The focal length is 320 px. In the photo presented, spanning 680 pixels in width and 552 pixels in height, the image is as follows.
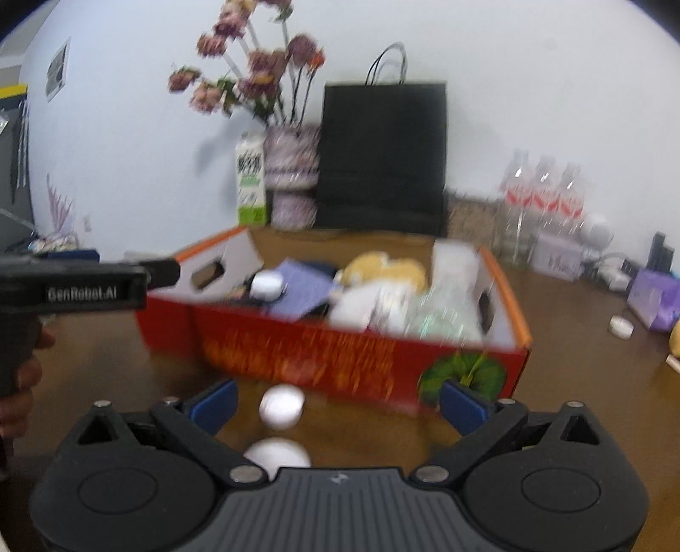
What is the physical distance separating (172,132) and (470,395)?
1.126m

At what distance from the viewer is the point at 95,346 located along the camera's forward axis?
286 mm

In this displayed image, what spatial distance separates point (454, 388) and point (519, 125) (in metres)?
0.672

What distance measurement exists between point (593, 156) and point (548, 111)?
14.2 cm

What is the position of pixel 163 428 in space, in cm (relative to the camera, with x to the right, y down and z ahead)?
(-4.7, 3.3, 7.1)

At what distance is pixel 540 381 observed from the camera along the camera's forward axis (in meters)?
0.251

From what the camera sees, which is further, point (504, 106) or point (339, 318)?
point (504, 106)

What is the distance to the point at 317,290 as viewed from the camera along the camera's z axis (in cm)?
32.8

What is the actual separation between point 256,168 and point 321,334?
622 mm

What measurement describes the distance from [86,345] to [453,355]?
386mm

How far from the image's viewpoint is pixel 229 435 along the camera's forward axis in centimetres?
20.3

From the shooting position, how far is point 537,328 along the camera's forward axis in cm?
33.4

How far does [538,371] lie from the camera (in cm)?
26.4

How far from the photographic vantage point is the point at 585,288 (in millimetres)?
455

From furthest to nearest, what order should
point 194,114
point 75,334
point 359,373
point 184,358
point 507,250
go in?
point 194,114
point 507,250
point 75,334
point 184,358
point 359,373

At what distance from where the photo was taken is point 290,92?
57.2 centimetres

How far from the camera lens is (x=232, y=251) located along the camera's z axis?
406 mm

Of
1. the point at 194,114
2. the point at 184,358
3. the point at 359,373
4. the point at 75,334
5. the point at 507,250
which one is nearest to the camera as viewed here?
the point at 359,373

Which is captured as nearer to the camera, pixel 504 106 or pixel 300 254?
pixel 300 254

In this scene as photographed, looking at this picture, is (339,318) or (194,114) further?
(194,114)

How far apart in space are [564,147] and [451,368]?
25.29 inches

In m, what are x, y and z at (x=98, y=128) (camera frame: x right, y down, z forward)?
(-1.102, -0.809, 0.940)

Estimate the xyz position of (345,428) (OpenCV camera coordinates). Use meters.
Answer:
(0.003, 0.087, 0.215)
